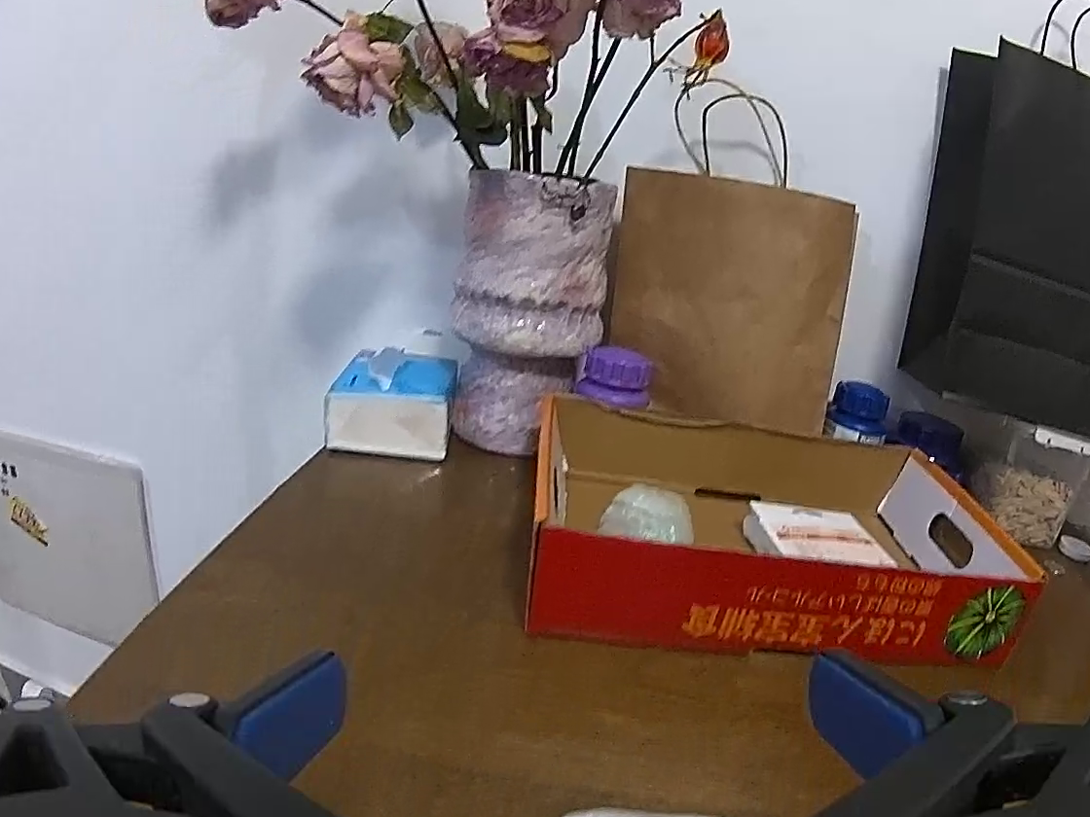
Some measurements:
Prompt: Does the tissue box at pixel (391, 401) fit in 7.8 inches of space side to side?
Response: yes

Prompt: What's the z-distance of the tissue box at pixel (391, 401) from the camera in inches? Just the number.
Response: 22

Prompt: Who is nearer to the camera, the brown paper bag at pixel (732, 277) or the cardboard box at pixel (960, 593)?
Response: cardboard box

